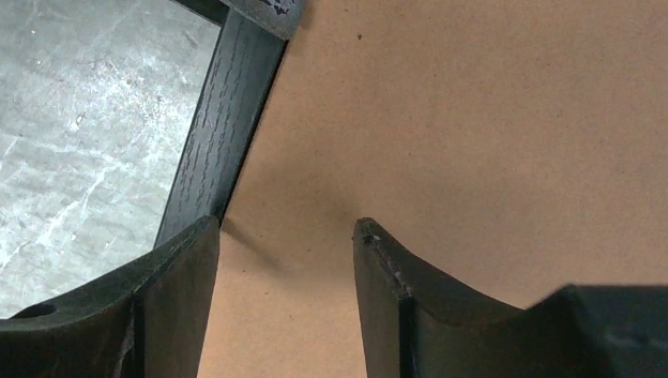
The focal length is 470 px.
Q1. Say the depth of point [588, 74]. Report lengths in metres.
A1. I'd estimate 0.144 metres.

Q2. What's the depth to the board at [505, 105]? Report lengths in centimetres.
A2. About 14.7 centimetres from the camera.

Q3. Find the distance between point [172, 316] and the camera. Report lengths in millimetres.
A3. About 96 millimetres from the camera.

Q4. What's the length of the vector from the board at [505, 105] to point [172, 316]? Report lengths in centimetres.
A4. 11.3 centimetres or so.

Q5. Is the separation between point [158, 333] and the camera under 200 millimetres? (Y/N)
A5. Y

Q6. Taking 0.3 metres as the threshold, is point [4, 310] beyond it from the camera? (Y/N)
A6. N

